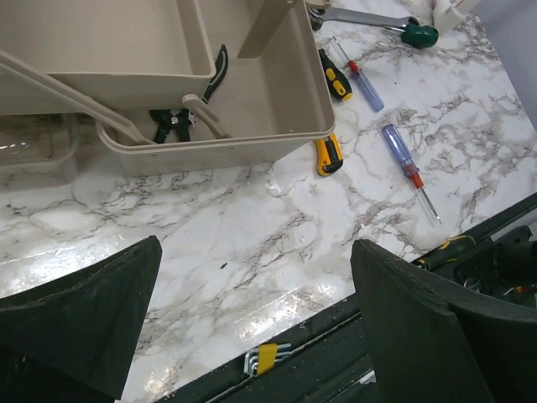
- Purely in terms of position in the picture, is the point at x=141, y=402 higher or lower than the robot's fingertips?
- lower
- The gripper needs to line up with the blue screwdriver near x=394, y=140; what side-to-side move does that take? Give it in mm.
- 191mm to the right
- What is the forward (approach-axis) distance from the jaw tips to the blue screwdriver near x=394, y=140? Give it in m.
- 0.305m
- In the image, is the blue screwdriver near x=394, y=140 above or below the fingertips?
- above
